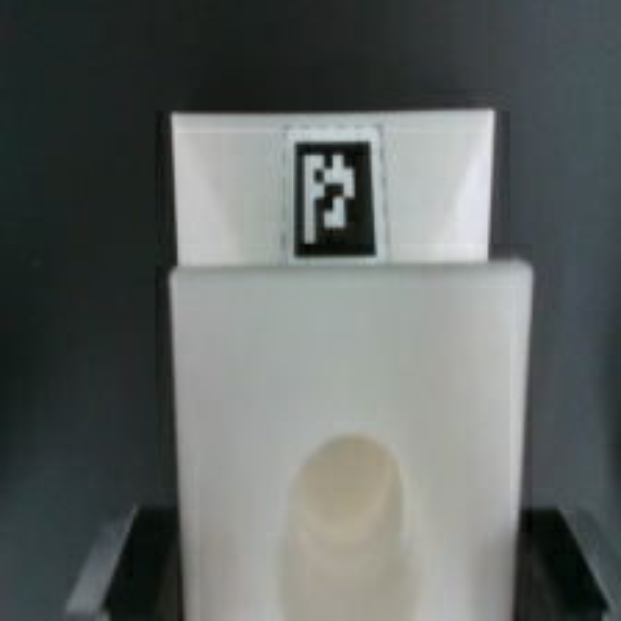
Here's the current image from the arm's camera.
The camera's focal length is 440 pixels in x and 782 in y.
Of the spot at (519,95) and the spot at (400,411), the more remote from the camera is the spot at (519,95).
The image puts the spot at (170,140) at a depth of 12.7 cm.
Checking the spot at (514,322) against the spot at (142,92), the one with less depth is the spot at (514,322).
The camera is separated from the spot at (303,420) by 6.7 cm.
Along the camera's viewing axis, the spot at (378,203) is 11.5 cm out.
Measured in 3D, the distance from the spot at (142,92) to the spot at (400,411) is 9.6 cm.
